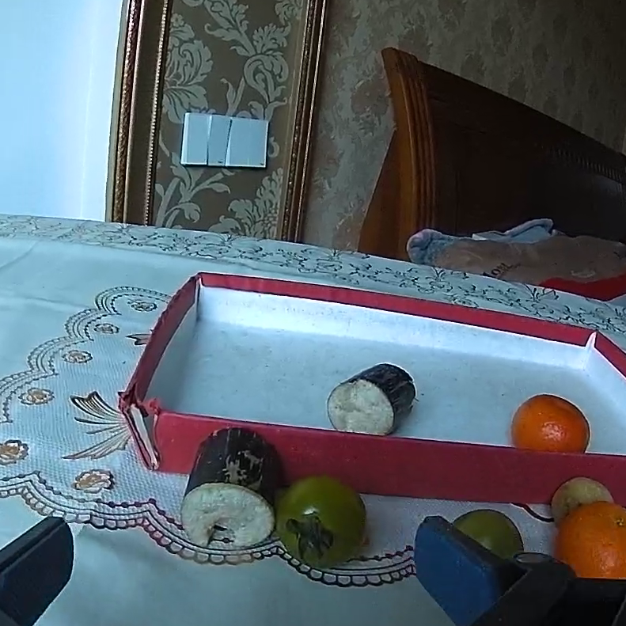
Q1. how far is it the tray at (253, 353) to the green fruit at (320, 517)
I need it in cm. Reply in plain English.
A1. In the real scene, the tray at (253, 353) and the green fruit at (320, 517) are separated by 18.5 centimetres, point to point.

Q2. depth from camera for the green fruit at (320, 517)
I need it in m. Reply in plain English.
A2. The camera is separated from the green fruit at (320, 517) by 0.195 metres.

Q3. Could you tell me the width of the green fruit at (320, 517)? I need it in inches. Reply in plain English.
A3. The real-world width of the green fruit at (320, 517) is close to 1.2 inches.

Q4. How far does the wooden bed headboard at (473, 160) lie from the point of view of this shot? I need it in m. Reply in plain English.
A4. The distance between the lens and the wooden bed headboard at (473, 160) is 1.302 metres.

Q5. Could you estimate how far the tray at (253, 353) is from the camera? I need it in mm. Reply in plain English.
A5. Relative to the camera, the tray at (253, 353) sits at a depth of 368 millimetres.

